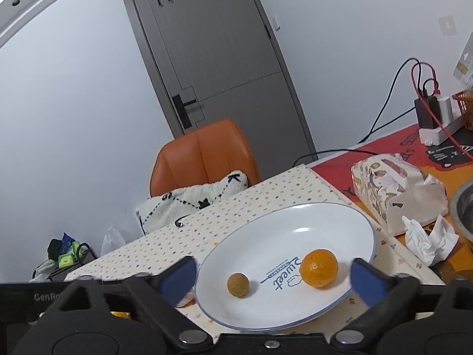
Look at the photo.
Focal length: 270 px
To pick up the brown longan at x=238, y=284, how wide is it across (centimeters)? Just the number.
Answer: 2.5
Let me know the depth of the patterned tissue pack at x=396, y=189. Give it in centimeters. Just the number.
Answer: 28.1
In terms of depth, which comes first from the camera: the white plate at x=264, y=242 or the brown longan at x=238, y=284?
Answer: brown longan
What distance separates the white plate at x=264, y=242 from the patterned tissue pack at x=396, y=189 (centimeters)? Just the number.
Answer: 18.4
